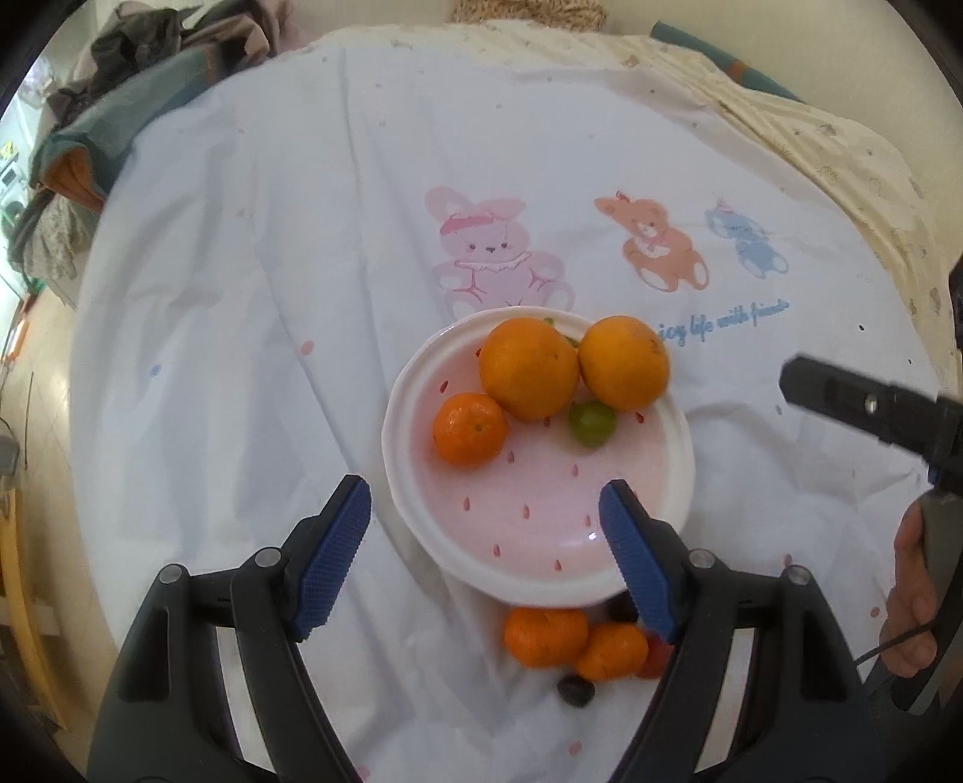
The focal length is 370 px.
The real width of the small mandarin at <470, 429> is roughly 4.2 cm.
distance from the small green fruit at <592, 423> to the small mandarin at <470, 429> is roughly 8.2 cm
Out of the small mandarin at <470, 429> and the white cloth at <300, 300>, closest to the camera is the small mandarin.
